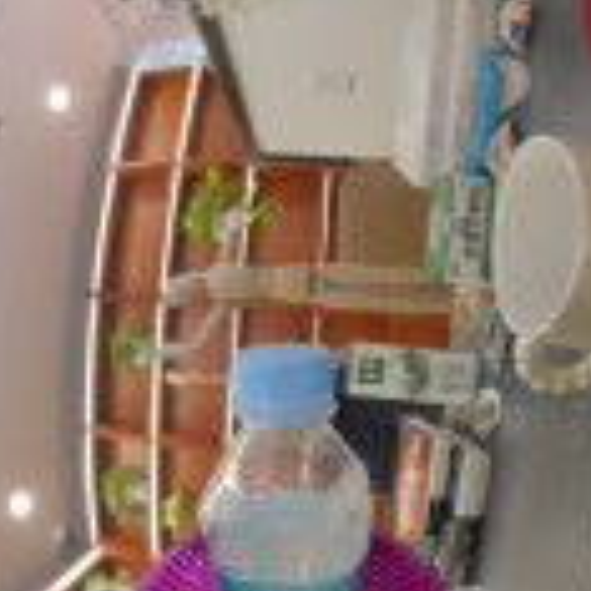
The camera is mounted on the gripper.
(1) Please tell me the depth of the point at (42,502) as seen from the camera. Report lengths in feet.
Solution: It's roughly 6.8 feet from the lens.
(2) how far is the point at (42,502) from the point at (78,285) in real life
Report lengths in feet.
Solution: approx 4.4 feet
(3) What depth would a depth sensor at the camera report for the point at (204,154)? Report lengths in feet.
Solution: Estimated at 8.4 feet.
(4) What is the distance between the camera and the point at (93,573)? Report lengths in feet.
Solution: It's 7.2 feet away.
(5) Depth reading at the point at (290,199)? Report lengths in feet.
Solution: Its depth is about 8.3 feet.
